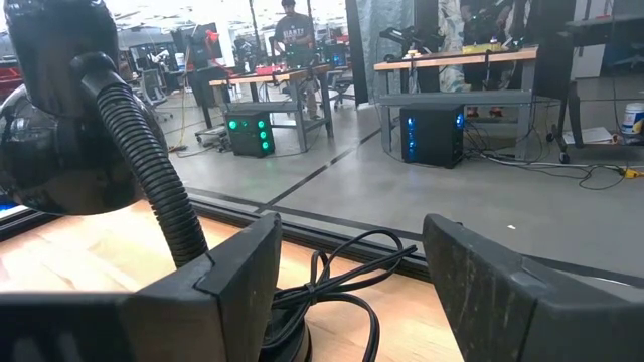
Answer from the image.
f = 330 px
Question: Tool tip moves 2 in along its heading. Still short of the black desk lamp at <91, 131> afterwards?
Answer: yes

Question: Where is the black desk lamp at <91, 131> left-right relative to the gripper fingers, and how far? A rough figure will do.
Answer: Around 17 cm to the left.

